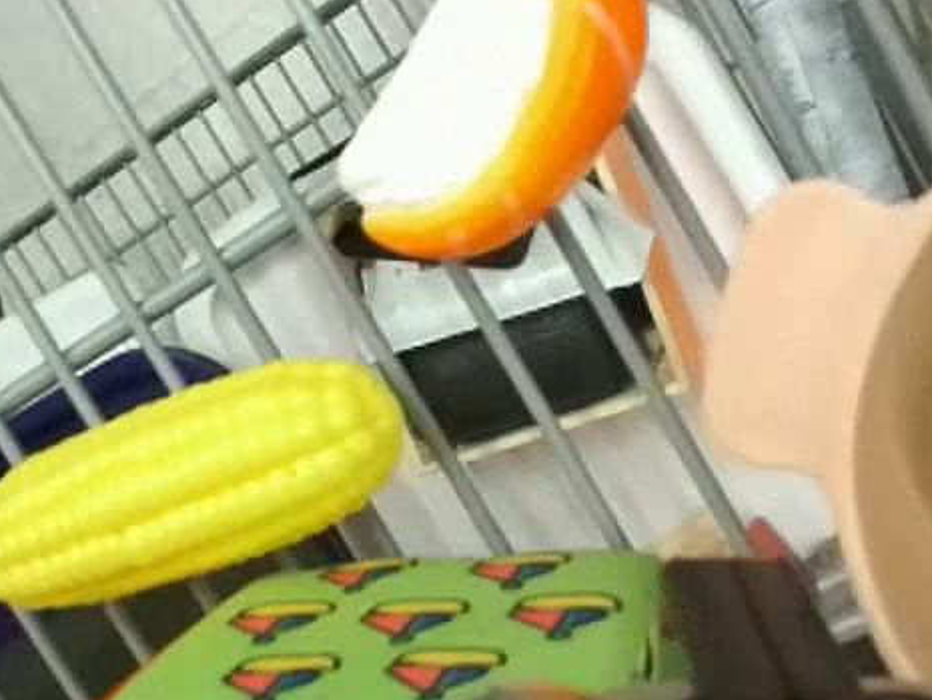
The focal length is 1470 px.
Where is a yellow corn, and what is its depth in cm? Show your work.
Position in the image: (235, 466)
Endpoints: (155, 403), (210, 569)
Size in the image = √((210 − 155)² + (569 − 403)²) = 175 px
Actual size ≈ 3.0 cm
Distance = focal length × actual size ÷ size in the image = 1470 × 3.0 ÷ 175 = 25.2 cm
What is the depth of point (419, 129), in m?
0.222
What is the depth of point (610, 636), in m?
0.218
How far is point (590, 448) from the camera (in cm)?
68.1
